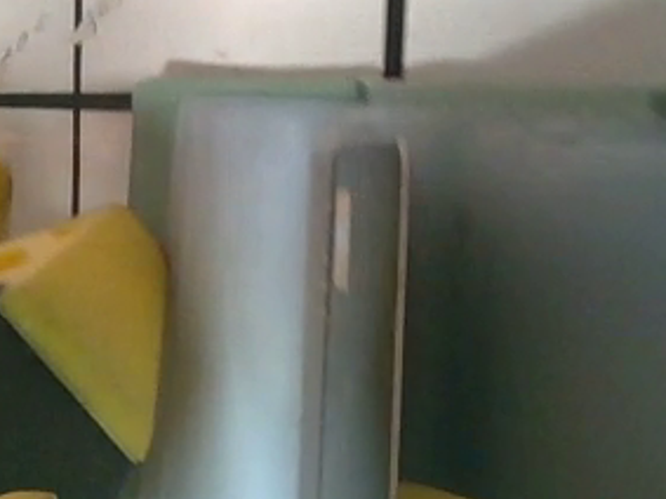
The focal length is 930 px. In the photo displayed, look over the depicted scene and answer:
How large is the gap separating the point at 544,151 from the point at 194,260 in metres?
0.066

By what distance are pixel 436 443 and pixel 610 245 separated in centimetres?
3.2

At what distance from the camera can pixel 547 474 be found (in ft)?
0.336

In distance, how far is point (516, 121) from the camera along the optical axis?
0.343 feet

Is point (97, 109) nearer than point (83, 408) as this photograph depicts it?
No

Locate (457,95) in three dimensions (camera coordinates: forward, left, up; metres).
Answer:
(0.115, -0.015, 0.019)

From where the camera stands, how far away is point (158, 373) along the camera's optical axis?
0.147 metres

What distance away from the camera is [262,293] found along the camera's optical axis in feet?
0.441

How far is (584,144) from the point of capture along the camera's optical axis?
0.322ft

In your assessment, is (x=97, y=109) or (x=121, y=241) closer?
(x=121, y=241)

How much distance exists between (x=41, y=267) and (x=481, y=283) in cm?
6.2

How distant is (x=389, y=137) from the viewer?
0.374 ft

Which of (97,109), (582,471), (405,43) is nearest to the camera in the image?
(582,471)

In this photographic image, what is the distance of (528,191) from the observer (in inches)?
4.03

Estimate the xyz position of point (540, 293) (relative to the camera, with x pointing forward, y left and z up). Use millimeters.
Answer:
(102, -21, -4)

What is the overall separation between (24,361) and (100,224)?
0.098ft

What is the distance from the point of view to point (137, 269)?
150 millimetres
